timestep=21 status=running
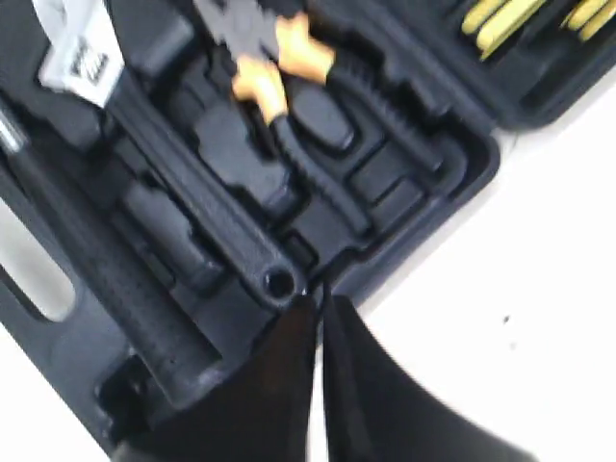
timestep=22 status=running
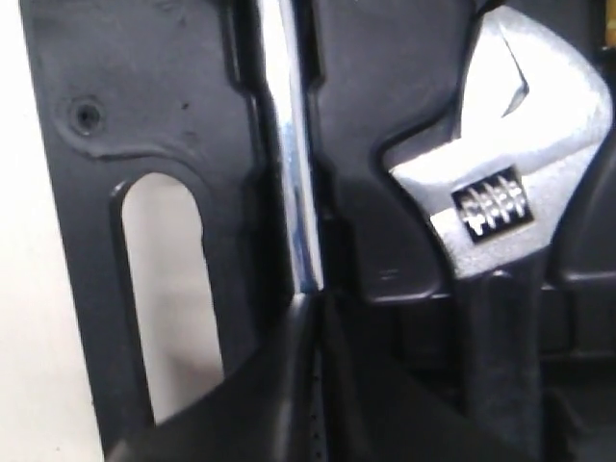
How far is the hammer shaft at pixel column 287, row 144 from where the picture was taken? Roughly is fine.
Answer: 12 cm
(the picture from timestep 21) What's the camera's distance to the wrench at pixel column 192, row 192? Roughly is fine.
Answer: 21 cm
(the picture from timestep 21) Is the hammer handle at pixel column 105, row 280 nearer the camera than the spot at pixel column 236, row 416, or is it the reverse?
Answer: the spot at pixel column 236, row 416
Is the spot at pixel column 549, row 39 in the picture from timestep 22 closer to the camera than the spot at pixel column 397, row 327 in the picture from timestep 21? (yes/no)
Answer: yes
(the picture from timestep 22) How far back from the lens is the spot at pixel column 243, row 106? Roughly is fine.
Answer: 11 cm
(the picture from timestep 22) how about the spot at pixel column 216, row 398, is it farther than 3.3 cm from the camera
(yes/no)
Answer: yes
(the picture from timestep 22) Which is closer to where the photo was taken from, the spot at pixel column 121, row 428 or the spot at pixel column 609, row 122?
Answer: the spot at pixel column 609, row 122
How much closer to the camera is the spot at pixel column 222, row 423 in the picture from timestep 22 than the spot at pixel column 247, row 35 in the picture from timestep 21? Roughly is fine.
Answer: 15 cm
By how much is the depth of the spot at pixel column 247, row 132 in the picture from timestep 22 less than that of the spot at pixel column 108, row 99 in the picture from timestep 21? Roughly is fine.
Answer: 11 cm
